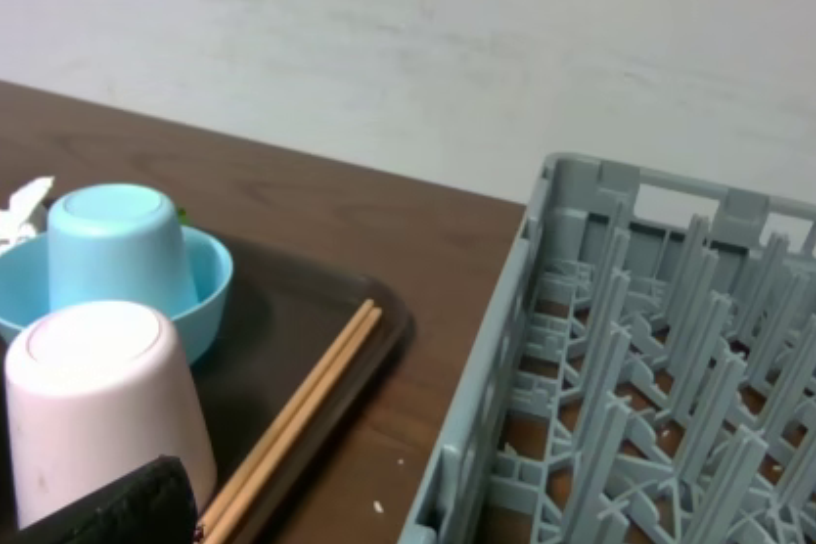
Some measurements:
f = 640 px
<question>If the white cup were pushed directly away from the centre of the photo, which way would it move in the image, right or left?
a. right
b. left</question>
<answer>b</answer>
<question>Suppose the white cup gets bumped rightward in the photo. Does that move it toward the centre?
a. no
b. yes</question>
<answer>b</answer>
